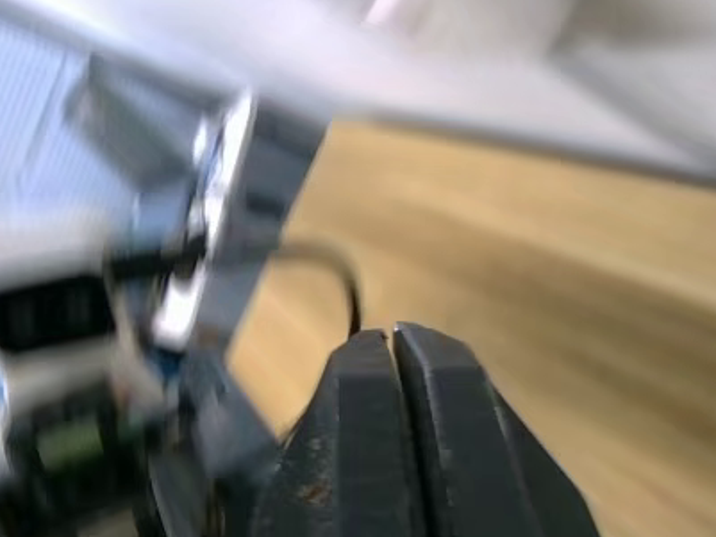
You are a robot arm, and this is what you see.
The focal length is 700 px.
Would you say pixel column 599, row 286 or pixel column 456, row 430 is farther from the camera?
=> pixel column 599, row 286
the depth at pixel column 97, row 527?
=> 22.6 centimeters
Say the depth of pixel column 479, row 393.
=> 7.6 centimeters
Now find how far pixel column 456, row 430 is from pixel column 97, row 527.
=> 19.6 centimeters
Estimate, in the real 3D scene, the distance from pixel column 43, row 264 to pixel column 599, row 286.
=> 28.3 centimeters
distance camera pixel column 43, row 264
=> 20.7 centimeters
